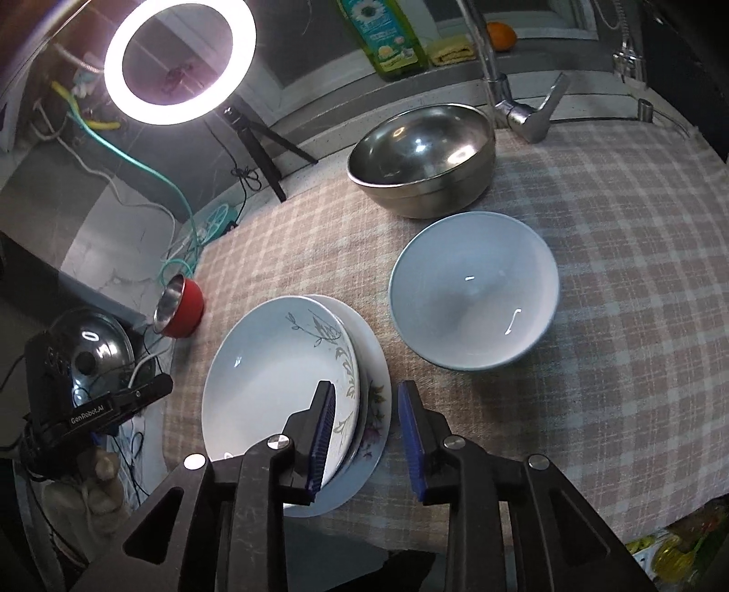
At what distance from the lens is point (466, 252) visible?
192 mm

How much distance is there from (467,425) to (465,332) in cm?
6.9

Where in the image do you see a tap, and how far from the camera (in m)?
[515,105], 0.221 m

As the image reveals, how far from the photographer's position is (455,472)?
68mm

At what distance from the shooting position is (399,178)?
255 mm

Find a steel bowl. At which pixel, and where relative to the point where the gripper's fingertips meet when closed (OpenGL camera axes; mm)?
[424,160], offset (60, 200, -129)

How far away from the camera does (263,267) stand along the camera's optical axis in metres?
0.36

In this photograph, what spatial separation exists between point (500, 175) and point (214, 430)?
0.38m

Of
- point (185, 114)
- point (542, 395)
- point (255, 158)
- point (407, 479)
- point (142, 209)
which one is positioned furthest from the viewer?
point (142, 209)

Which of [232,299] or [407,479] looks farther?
[232,299]

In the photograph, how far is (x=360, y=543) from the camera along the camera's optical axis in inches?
7.00

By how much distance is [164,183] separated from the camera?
51.8cm

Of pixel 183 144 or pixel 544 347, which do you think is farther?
pixel 183 144

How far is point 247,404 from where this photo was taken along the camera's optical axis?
24.9 cm

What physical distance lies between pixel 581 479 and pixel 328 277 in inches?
11.72

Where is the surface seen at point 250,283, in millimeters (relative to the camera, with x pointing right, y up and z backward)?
(-159, 45, -363)

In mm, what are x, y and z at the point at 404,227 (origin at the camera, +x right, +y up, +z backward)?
(39, 89, -272)

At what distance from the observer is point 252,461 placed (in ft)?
0.21

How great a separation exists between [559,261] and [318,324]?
0.21 metres

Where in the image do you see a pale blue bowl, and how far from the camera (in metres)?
[474, 292], 0.206 metres
